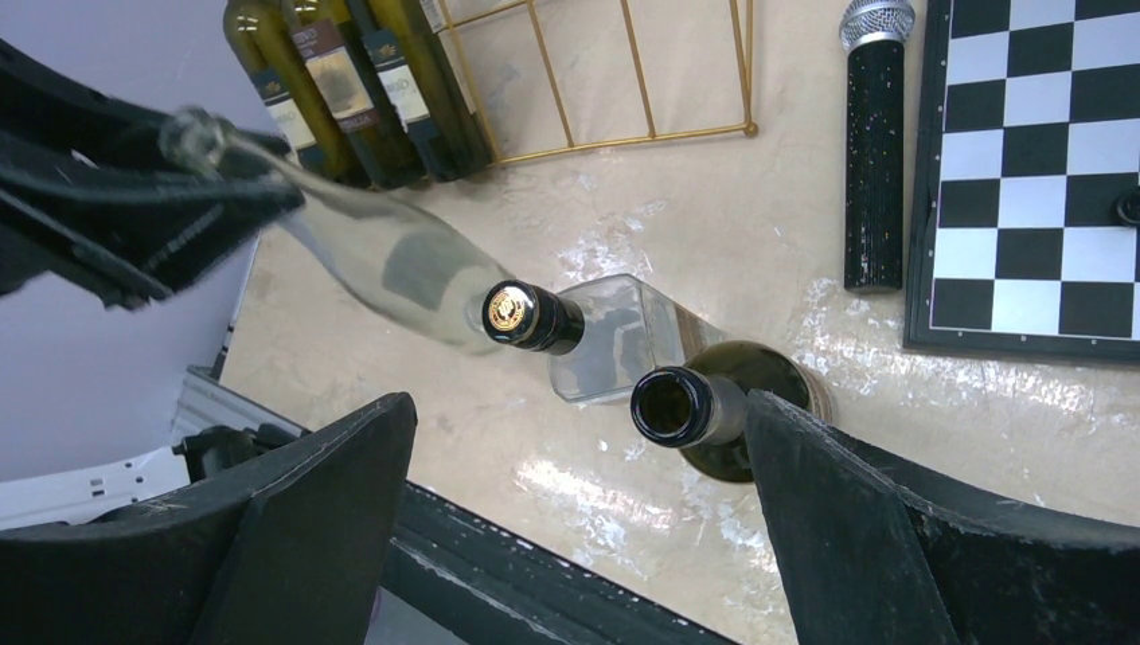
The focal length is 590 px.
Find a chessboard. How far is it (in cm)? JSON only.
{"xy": [1023, 281], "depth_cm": 38.2}
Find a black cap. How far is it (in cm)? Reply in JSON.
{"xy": [533, 321], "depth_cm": 25.0}
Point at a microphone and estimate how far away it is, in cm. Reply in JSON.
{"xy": [873, 225], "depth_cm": 41.8}
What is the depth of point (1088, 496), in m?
0.367
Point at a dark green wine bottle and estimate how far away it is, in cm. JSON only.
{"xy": [326, 36], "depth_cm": 54.3}
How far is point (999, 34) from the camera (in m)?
0.409
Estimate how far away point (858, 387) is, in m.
0.437
